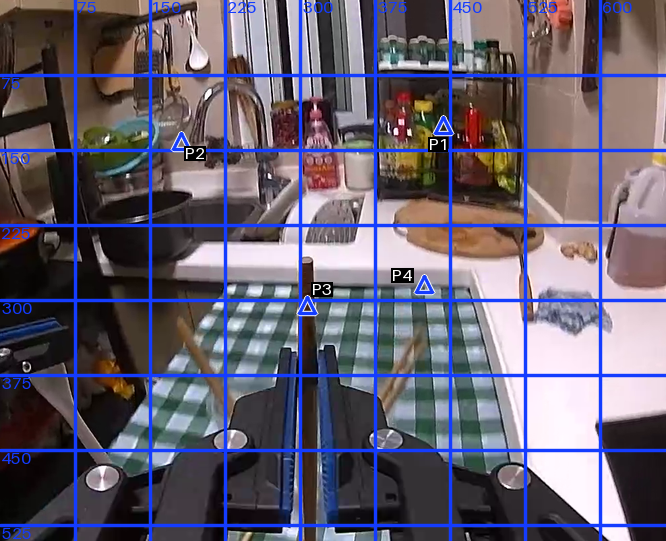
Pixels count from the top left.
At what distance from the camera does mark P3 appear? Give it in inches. 4.7
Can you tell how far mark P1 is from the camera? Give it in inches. 42.9
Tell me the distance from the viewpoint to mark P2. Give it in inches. 50.7
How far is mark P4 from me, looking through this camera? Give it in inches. 30.6
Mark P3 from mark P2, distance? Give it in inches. 53.1
